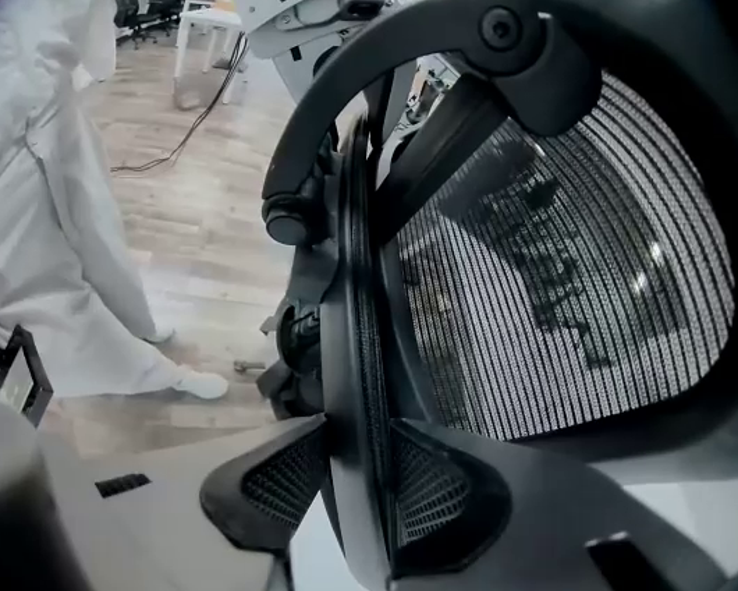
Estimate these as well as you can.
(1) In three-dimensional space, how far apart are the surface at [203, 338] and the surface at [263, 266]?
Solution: about 458 millimeters
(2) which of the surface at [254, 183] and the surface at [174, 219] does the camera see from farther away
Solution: the surface at [254, 183]
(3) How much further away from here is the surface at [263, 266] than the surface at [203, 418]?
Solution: about 396 millimeters
